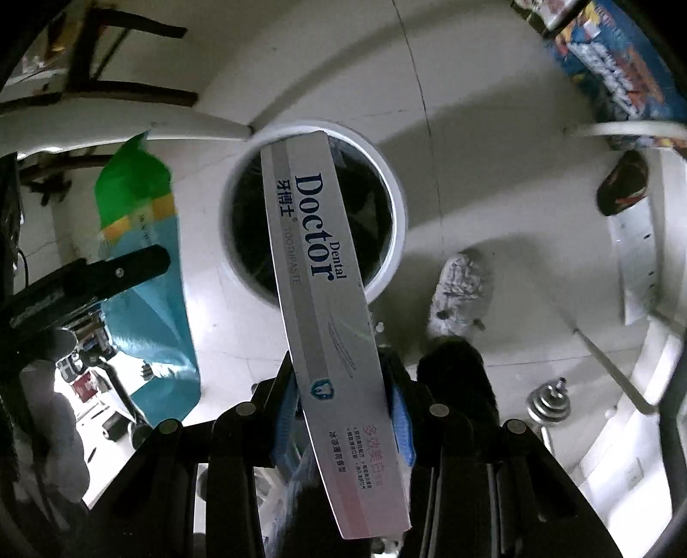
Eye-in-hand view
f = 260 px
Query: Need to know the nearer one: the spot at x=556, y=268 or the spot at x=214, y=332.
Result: spot at x=556, y=268
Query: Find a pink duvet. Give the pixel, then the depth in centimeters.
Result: no pink duvet in this image
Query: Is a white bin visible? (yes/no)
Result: yes
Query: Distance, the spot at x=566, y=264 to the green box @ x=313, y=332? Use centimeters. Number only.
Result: green box not found
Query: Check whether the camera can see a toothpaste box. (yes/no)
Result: yes
